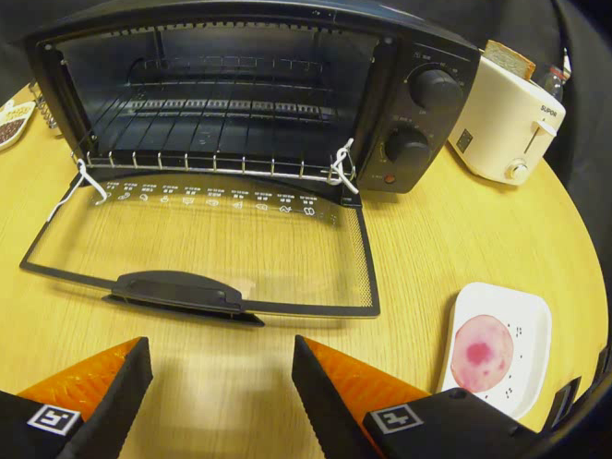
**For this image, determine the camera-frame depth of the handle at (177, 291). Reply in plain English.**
The range from the camera to the handle at (177, 291) is 15.2 cm.

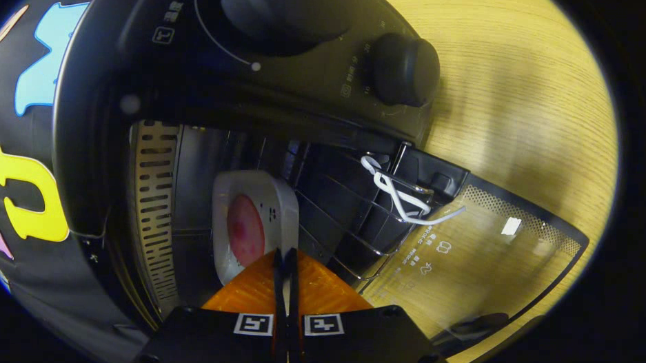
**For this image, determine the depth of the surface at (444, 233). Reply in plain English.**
The range from the camera to the surface at (444, 233) is 13.1 cm.

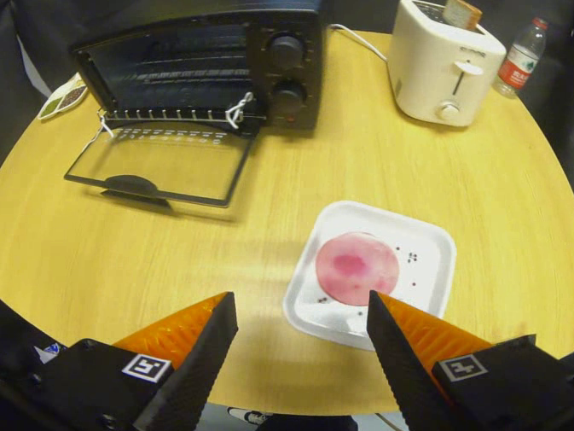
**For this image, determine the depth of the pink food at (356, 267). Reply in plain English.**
The range from the camera to the pink food at (356, 267) is 24.9 cm.

